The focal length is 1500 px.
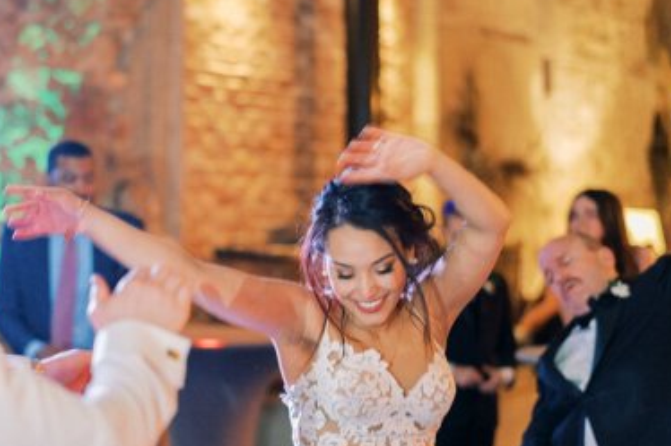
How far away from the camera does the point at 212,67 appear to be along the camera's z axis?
7.71m

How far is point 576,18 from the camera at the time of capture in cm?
1246

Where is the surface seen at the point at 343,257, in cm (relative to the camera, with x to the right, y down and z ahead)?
(2, 7, 311)

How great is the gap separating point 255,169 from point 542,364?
4058mm

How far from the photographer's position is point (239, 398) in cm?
566

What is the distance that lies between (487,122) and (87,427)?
9341mm

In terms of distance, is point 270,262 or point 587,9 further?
point 587,9

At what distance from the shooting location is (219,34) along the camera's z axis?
25.5 ft

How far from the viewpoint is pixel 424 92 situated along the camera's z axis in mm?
9707

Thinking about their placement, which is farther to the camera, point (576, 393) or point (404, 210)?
point (576, 393)

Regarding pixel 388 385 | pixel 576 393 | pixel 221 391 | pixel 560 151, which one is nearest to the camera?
pixel 388 385

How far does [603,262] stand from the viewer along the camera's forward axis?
4.03 m

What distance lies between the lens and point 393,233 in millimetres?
3119

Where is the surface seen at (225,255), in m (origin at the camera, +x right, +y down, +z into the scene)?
(-0.57, 0.17, 7.77)

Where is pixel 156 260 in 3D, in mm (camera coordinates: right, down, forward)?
(-312, 66, 2616)

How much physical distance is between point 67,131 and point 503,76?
4.88 m

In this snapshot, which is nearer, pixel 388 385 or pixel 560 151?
pixel 388 385

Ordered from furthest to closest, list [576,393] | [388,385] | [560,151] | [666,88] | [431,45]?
[666,88] > [560,151] > [431,45] > [576,393] > [388,385]

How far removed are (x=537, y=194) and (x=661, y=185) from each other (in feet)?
9.40

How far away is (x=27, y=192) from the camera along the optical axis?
2577 mm

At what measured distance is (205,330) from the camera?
19.7 ft

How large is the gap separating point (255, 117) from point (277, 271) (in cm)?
83

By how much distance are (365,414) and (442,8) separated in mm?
7370
